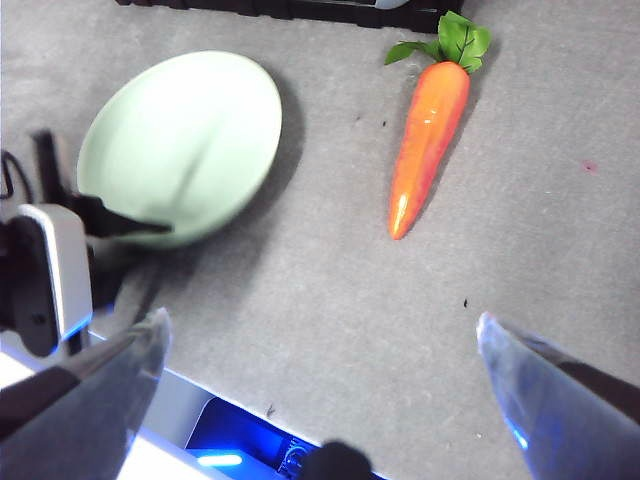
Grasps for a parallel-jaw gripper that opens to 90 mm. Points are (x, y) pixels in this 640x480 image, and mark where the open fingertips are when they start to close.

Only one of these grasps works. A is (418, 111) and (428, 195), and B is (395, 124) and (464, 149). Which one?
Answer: B

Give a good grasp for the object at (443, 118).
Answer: [[390, 152], [456, 166]]

